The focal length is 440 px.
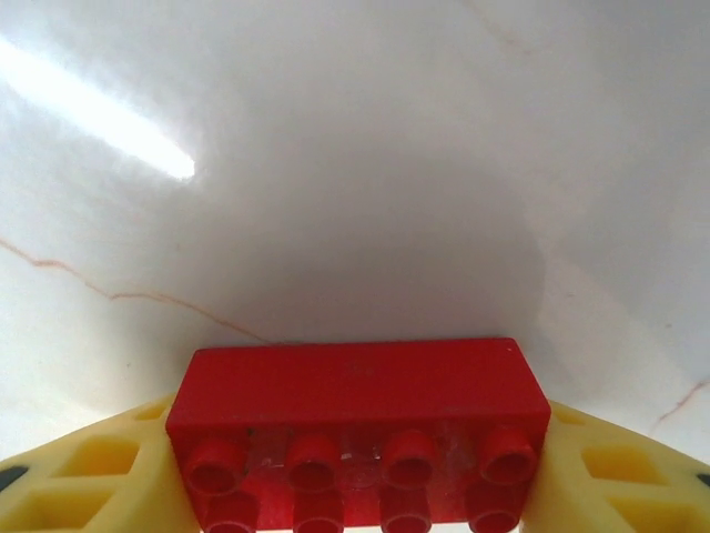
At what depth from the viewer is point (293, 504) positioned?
0.264ft

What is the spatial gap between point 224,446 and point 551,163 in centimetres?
7.1

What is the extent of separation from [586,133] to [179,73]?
0.06m

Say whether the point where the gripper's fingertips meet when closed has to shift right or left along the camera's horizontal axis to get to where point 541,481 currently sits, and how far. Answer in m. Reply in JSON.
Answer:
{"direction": "right", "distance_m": 0.029}

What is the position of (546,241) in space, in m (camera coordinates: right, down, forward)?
(0.035, -0.005, 0.079)

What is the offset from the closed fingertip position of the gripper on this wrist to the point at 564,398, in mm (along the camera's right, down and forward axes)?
(47, -4, 4)

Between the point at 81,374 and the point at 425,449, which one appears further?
the point at 81,374

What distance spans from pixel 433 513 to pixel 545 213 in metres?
0.06

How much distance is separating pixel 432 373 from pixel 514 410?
15mm

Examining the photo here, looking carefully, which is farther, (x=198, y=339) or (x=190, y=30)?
(x=198, y=339)

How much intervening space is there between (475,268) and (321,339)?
3.3 cm

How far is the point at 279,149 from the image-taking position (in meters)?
0.07

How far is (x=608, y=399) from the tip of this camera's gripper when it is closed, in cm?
5.8

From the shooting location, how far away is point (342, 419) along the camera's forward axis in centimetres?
7.1

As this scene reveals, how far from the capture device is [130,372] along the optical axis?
0.300 feet

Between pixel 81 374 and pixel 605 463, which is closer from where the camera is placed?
pixel 605 463

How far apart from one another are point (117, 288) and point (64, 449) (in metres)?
0.03

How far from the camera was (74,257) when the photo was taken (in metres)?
0.08

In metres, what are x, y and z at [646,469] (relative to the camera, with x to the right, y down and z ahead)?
(0.044, 0.030, 0.065)

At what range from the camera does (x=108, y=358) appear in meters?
0.09

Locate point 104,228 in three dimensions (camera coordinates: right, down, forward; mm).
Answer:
(-43, -7, 76)

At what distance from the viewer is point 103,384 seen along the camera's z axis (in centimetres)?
9.3

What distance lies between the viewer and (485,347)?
0.09m

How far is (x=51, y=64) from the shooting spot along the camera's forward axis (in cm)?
6.3
